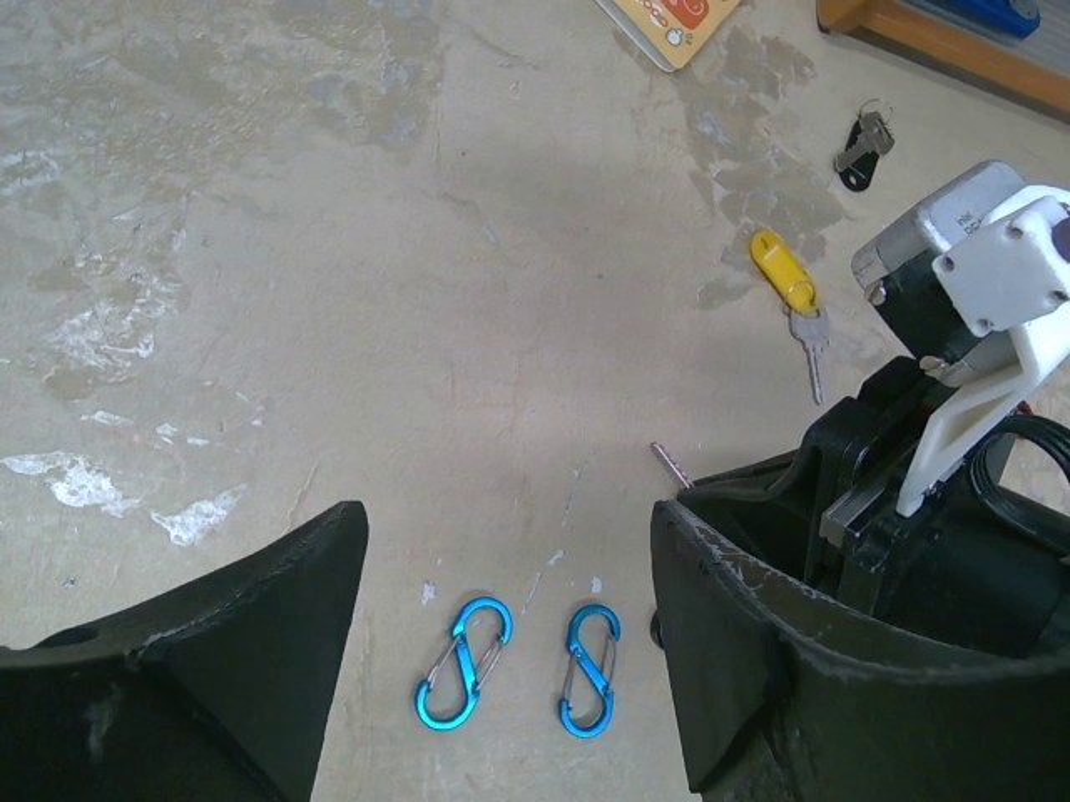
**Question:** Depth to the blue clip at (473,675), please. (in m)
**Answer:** approximately 0.249 m

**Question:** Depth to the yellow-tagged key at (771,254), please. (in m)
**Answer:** approximately 0.329 m

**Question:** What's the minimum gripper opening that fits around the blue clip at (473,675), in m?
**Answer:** approximately 0.019 m

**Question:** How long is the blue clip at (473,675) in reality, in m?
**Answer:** approximately 0.052 m

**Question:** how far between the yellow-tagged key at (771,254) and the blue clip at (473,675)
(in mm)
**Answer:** approximately 244 mm

